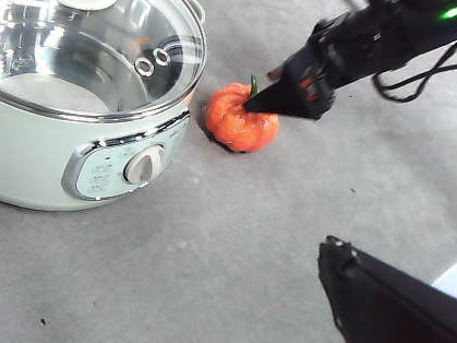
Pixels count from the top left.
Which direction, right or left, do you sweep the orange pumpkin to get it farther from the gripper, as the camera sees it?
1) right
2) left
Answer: 1)
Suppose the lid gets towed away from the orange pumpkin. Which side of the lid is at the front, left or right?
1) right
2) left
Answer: 2)
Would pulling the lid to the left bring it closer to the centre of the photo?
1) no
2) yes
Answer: 1)
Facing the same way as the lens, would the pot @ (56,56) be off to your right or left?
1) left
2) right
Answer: 1)
